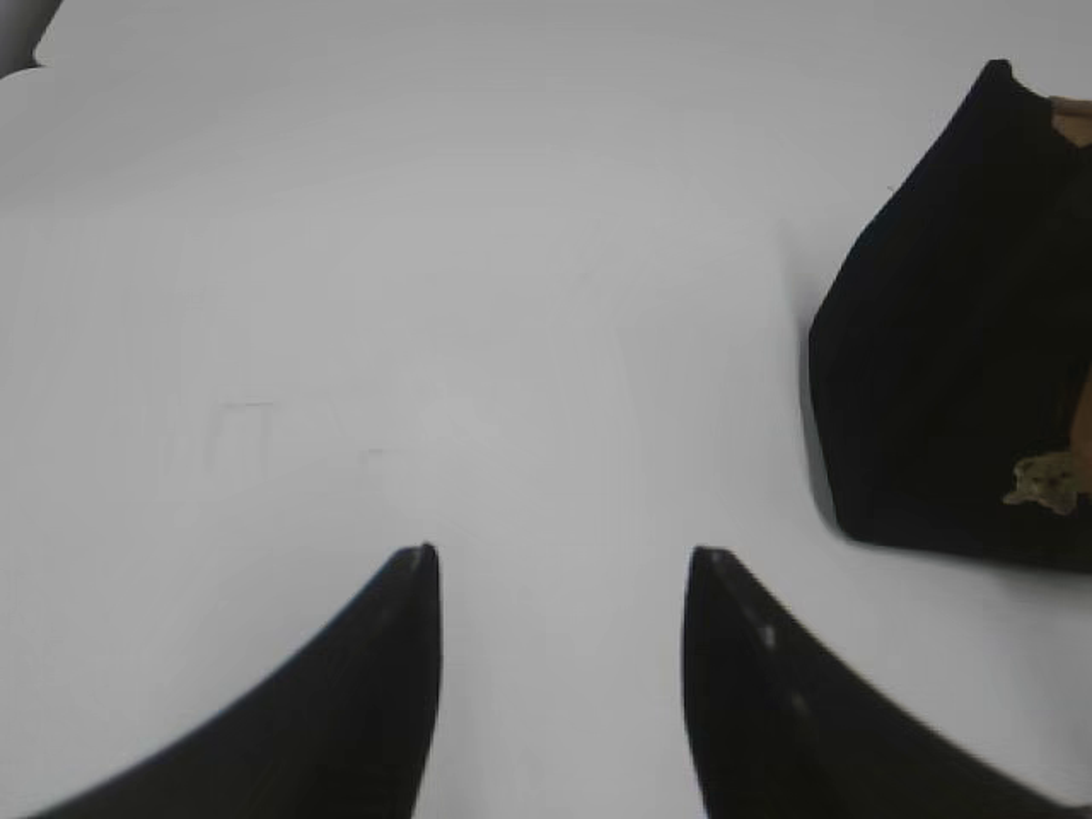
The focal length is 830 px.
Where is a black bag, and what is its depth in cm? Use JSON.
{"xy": [949, 342], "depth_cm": 35.5}
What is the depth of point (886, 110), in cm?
70.2
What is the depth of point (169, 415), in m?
0.46
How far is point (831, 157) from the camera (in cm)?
65.2
